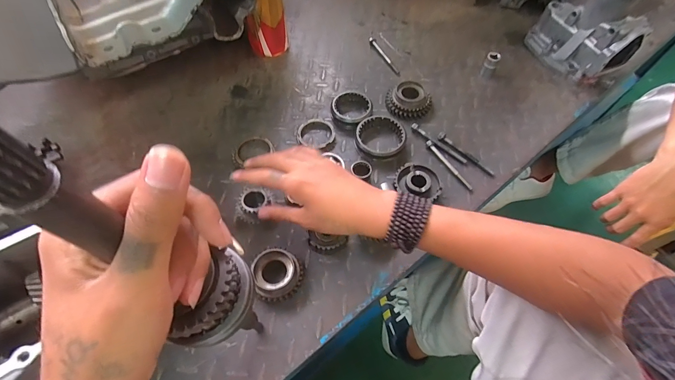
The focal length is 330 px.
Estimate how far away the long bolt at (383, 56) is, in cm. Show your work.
Opposite edges: (369, 37), (398, 76)
True span ≈ 9.4 cm
Span in the image = √((398 - 369)² + (76 - 37)²) = 49 px
Distance = focal length · true span / span in the image = 330 · 9.4 / 49 = 63.3 cm
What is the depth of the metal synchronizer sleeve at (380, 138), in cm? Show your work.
Opposite edges: (355, 137), (406, 137)
True span ≈ 8.3 cm
Span in the image = 406 - 355 = 51 px
Distance = focal length · true span / span in the image = 330 · 8.3 / 51 = 53.7 cm
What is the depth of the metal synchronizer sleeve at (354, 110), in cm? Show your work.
Opposite edges: (330, 109), (373, 109)
True span ≈ 7.3 cm
Span in the image = 373 - 330 = 43 px
Distance = focal length · true span / span in the image = 330 · 7.3 / 43 = 56.0 cm
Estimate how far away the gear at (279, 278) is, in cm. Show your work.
Opposite edges: (276, 247), (276, 301)
True span ≈ 6.7 cm
Span in the image = 301 - 247 = 54 px
Distance = focal length · true span / span in the image = 330 · 6.7 / 54 = 40.9 cm
